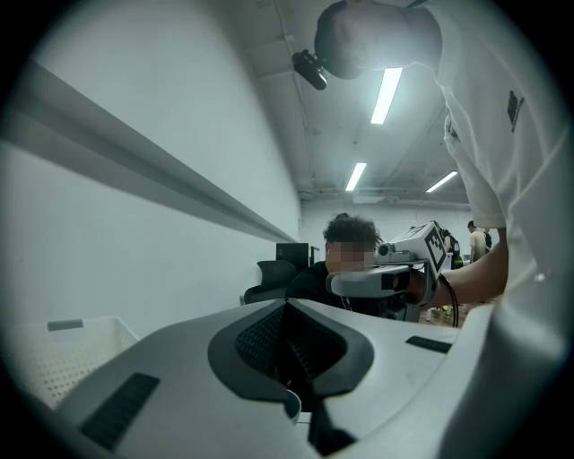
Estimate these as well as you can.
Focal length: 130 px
distance camera the surface at [368, 160]
(Unit: inches) ~117.0 inches
Tell me the distance from the viewpoint to the surface at [385, 146]. (Unit: inches) ~95.8 inches
need distance the surface at [195, 152] to the surface at [385, 146]
(Unit: inches) ~143.2 inches
